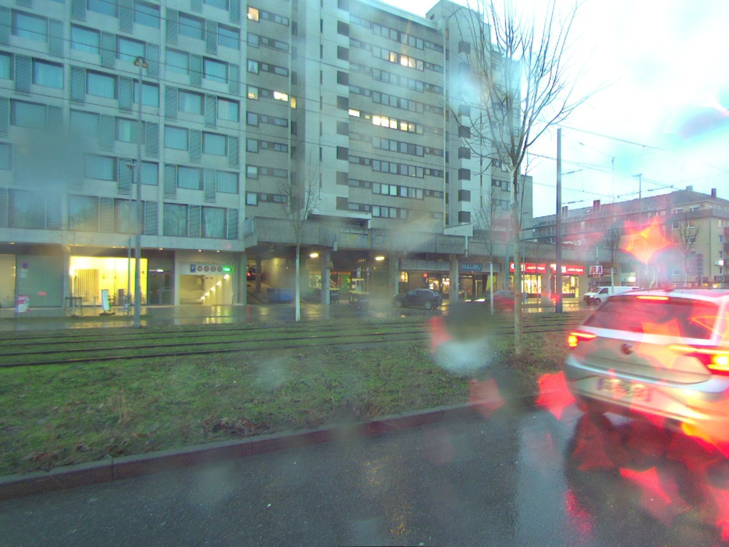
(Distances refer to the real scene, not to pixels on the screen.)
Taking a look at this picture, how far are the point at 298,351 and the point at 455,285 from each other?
133 ft

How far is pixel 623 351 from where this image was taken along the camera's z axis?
396cm

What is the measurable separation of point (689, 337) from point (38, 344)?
11122 millimetres

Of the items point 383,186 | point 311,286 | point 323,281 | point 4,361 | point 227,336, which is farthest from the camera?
point 383,186

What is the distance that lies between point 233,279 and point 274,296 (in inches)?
148

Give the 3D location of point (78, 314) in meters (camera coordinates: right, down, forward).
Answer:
(-15.90, 2.18, 25.93)

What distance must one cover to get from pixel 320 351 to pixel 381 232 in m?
33.3

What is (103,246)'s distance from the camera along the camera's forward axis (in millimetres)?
34269

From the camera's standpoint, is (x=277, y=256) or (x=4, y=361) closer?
(x=4, y=361)

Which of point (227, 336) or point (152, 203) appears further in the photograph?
point (152, 203)

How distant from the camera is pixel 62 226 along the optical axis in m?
31.3

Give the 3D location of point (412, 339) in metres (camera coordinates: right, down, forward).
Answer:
(1.06, 1.40, 9.82)

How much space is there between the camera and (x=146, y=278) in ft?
117

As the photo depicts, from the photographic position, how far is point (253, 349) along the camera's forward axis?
8299 mm

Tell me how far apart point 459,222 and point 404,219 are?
717 centimetres

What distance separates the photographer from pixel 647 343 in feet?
12.5

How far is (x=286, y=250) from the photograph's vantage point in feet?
154

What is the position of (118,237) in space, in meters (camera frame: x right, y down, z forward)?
(-17.34, -2.45, 32.77)

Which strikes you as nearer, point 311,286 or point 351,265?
point 311,286

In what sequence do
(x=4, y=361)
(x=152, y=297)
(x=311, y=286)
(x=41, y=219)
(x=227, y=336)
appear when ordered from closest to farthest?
(x=4, y=361) → (x=227, y=336) → (x=41, y=219) → (x=152, y=297) → (x=311, y=286)

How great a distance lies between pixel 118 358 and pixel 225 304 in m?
31.6

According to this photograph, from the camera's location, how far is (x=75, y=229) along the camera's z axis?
31.6 meters

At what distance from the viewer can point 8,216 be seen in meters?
30.3
